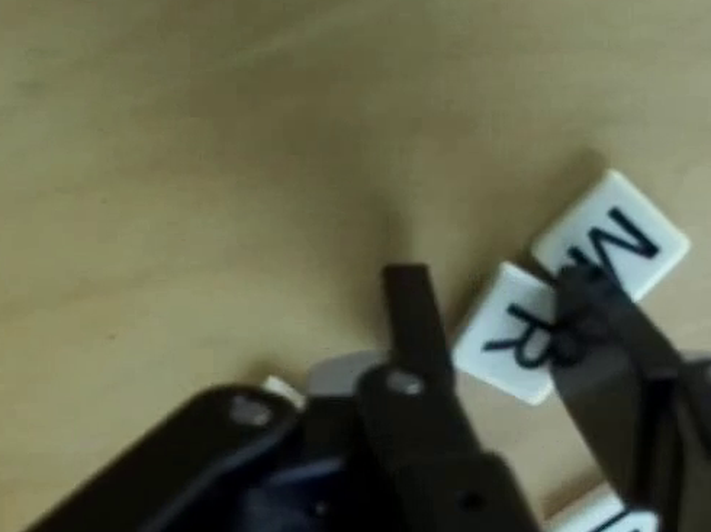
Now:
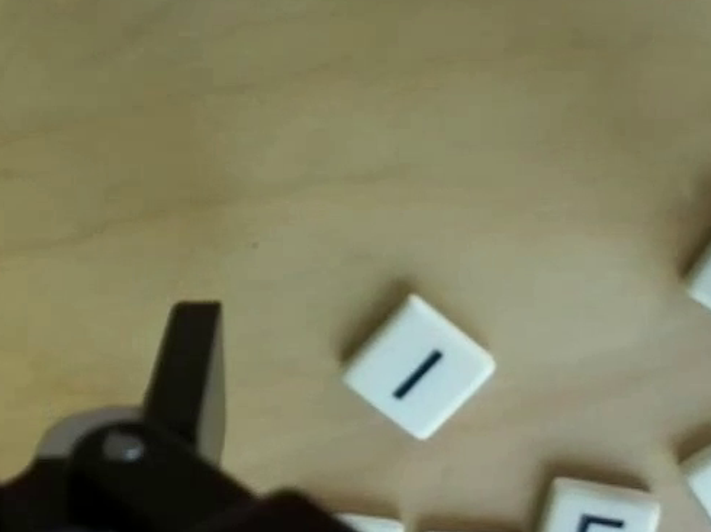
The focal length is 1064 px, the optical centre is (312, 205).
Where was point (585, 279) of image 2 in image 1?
hidden
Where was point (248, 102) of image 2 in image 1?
[93, 199]
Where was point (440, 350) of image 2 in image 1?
hidden
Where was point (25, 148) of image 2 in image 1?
out of view
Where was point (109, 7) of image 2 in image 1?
out of view
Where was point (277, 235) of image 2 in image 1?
[133, 326]
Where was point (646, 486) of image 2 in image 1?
out of view
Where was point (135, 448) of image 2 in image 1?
on the gripper
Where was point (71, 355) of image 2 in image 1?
out of view
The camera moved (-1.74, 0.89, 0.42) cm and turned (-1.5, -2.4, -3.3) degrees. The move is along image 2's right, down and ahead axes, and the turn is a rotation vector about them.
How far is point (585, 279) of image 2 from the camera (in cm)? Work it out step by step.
In image 1: hidden, so can't triangulate
Depth ~ 17.3 cm
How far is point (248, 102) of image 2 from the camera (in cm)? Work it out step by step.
In image 1: (93, 199)
Lens distortion: small
Corrected for the turn = (93, 199) rotated by (1.5, 2.4, 3.3) degrees = (140, 160)
Parallax in x = 140 - 248 = -108 px
Pixels from centre = 140 - 312 = -172 px
Depth = (focal length * move right - pixels from centre * move ahead) / parallax = (1064 * (-1.74) - (-172) * 0.42) / (-108) = (-1851.36 - (-72.24)) / (-108) = -1779.12 / (-108) = 16.5 cm
